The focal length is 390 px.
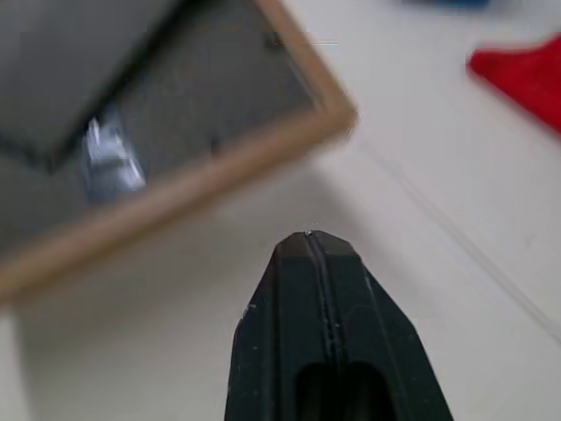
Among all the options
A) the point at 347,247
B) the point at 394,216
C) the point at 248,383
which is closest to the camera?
the point at 248,383

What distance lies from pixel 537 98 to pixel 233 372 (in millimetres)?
313

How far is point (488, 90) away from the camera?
30.2 centimetres

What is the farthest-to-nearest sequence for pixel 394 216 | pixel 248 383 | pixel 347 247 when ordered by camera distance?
pixel 394 216 > pixel 347 247 > pixel 248 383

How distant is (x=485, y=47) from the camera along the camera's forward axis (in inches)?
13.39

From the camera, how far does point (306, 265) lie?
72 mm

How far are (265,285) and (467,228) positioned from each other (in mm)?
178

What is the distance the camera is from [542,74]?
29.7 cm

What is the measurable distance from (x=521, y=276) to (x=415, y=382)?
180 mm

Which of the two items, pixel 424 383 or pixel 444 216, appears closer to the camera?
pixel 424 383

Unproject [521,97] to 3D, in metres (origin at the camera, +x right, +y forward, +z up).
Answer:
(0.176, 0.288, 0.083)

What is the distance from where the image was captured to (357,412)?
6.1 cm

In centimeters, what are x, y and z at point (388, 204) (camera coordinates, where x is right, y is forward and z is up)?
(6.0, 22.0, 0.3)

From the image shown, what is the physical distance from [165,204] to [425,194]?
0.155 metres

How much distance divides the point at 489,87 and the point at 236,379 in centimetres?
32.1

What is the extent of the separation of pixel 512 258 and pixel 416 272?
0.058 meters

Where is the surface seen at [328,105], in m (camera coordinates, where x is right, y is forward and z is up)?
(0.019, 0.154, 0.041)

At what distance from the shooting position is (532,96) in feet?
0.937

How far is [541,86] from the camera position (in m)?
0.290

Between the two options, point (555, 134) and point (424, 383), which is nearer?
point (424, 383)

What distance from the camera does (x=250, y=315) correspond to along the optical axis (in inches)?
2.79

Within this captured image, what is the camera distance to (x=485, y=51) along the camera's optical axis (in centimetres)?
31.8
